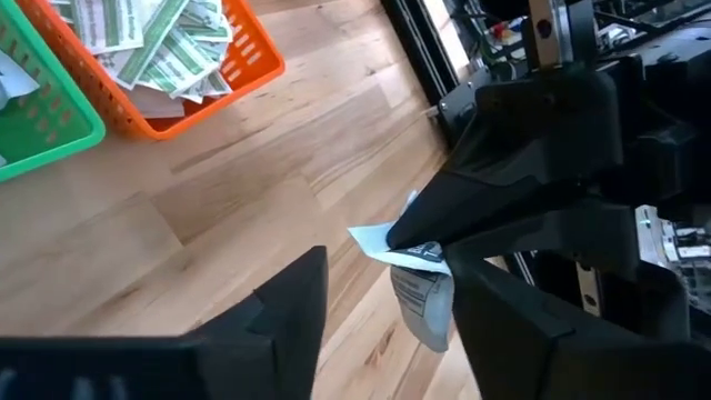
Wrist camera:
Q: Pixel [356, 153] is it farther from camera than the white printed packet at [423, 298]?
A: Yes.
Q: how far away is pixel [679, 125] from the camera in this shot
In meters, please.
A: It's 0.114 meters away.
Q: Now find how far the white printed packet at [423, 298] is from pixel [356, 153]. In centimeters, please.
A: It comes to 27.6 centimeters.
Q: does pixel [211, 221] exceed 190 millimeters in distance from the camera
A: Yes.
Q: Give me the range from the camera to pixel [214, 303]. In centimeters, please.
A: Approximately 24.4 centimeters.
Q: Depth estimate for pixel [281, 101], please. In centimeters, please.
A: 31.7 centimeters.
